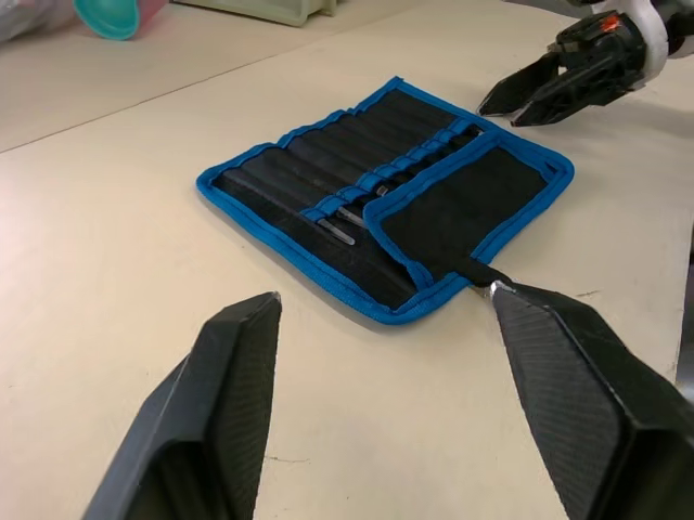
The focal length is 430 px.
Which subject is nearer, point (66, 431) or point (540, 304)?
point (540, 304)

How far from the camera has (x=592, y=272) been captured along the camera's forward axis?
0.227 metres

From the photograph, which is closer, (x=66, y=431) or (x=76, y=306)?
(x=66, y=431)

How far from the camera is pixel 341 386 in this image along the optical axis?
0.163 metres

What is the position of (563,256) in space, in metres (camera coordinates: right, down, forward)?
(0.119, -0.001, 0.235)

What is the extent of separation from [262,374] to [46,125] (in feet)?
0.989

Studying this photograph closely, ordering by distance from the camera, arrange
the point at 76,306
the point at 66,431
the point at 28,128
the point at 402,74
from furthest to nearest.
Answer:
the point at 402,74 > the point at 28,128 > the point at 76,306 > the point at 66,431

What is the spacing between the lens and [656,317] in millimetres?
206

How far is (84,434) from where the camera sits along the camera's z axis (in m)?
0.141

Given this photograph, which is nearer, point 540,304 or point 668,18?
point 540,304

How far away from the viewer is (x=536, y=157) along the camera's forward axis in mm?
294

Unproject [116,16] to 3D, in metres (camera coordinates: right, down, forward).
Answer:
(-0.218, -0.227, 0.395)

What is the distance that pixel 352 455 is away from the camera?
0.144 metres

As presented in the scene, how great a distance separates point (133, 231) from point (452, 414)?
175mm

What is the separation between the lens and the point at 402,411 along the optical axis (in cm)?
15.8

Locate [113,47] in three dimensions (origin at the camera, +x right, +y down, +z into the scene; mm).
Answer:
(-222, -199, 397)

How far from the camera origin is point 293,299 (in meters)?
0.193

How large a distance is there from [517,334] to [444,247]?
14.0 cm

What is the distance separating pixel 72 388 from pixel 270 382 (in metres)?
0.106

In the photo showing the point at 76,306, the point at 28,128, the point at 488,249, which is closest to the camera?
the point at 76,306

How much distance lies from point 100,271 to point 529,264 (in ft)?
0.700

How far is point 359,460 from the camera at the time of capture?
14.2 cm

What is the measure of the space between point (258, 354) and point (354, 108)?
28.4 centimetres
